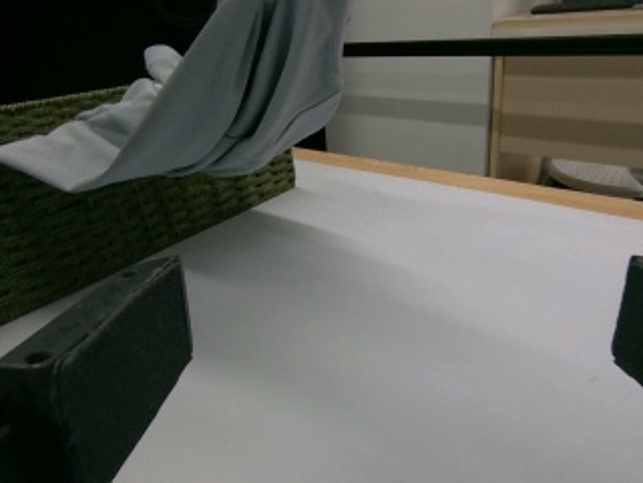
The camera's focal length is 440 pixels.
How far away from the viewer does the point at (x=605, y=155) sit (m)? 1.236 meters
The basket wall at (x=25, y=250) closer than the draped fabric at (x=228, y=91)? Nope
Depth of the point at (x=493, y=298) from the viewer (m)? 0.295 meters
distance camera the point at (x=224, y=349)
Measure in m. 0.286 meters
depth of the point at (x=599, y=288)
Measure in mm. 288 millimeters
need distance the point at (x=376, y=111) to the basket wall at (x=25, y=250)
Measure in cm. 145.5 centimeters
